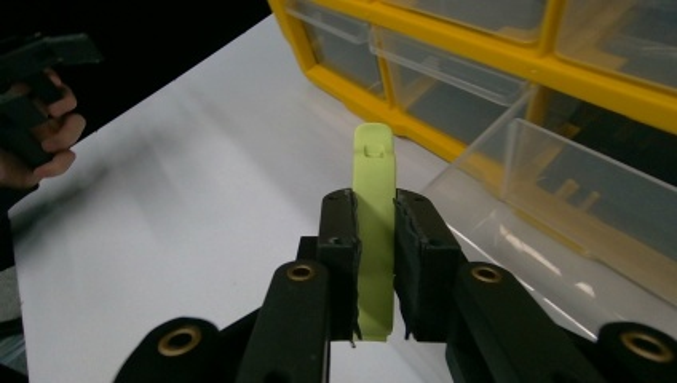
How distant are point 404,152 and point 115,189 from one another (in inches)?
12.90

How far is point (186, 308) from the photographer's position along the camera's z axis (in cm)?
27.9

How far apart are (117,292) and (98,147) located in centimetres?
24.3

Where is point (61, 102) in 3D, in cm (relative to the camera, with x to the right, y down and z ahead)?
(-28.0, -9.0, 34.9)

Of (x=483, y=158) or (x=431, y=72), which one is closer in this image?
(x=483, y=158)

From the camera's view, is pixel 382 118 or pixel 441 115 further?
pixel 382 118

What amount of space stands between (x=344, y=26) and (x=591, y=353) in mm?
261

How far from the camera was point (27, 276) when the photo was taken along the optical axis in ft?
1.16

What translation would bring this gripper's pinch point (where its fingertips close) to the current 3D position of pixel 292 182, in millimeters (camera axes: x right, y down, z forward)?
(-51, -15, 211)

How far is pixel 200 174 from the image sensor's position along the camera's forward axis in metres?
0.37

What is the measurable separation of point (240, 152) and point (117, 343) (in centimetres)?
20.3

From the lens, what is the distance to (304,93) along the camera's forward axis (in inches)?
15.59

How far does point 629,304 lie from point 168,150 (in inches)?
17.24

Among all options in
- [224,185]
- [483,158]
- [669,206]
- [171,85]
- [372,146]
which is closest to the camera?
[372,146]

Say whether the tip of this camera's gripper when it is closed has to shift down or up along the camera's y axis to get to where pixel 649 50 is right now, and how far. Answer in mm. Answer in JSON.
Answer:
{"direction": "up", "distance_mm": 59}

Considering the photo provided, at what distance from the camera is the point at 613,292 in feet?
0.66

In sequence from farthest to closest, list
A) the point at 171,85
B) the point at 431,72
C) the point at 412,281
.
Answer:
the point at 171,85 > the point at 431,72 > the point at 412,281

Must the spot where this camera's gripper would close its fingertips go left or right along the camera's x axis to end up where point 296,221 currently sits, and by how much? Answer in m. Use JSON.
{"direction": "left", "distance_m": 0.045}

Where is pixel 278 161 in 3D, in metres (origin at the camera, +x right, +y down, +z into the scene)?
(-0.059, -0.029, 0.345)

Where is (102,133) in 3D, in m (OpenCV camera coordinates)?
(-0.325, -0.080, 0.476)

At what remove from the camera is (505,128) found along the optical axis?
174 mm

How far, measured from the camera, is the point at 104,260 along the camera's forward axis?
1.104ft

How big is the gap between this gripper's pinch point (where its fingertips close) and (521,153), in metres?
0.12

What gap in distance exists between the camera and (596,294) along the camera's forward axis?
0.666 feet

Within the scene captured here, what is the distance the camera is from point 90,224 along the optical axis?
0.37 metres

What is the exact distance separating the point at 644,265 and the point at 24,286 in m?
0.51

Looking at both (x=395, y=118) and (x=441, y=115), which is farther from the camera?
(x=395, y=118)
